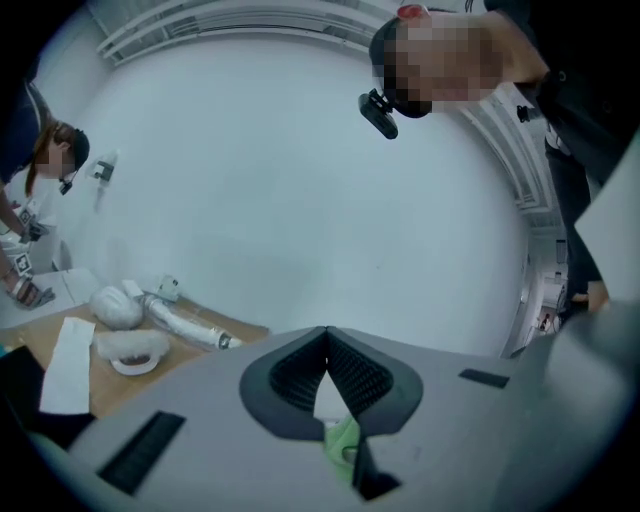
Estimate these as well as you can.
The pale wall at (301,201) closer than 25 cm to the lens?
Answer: No.
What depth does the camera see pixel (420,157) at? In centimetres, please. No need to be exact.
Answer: 71 cm.
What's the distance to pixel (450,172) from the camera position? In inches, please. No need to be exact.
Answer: About 30 in from the camera.
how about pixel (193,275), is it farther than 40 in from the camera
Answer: No.
